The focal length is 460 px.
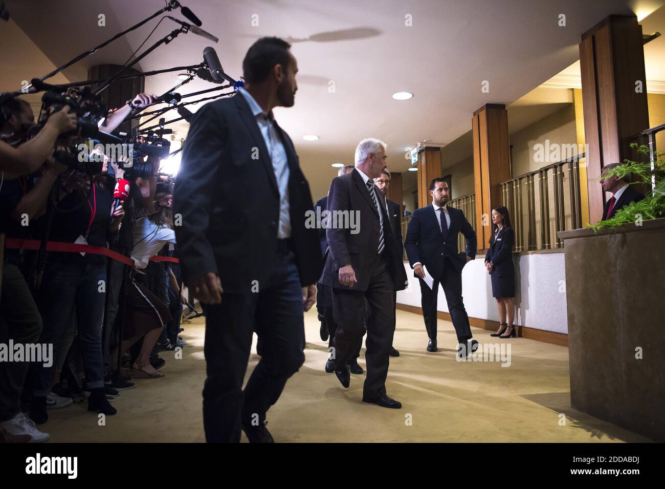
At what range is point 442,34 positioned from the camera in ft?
15.5

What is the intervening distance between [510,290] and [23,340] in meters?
4.85

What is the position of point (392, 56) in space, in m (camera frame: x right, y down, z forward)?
(0.68, -2.11, 5.21)

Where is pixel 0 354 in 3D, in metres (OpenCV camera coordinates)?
(-1.32, 0.44, 1.84)

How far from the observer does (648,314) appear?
1.95 meters

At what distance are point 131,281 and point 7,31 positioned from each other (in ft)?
12.3

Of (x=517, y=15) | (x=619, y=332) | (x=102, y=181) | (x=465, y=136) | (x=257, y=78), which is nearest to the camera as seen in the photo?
(x=257, y=78)

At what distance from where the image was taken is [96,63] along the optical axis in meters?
5.26

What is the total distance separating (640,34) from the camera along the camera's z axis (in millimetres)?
4508

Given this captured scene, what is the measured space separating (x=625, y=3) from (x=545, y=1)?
78 centimetres

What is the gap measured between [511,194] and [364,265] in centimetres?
475

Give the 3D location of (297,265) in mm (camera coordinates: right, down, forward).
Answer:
(-112, 68, 1498)

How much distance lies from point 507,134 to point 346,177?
199 inches

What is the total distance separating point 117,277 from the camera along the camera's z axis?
2.76 m

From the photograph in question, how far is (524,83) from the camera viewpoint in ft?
19.9

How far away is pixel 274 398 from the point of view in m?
1.67

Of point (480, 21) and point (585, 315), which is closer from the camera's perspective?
point (585, 315)

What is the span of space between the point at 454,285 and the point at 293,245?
291 centimetres

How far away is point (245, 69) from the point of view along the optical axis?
1486mm

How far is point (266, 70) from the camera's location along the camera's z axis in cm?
147

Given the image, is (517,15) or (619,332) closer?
(619,332)
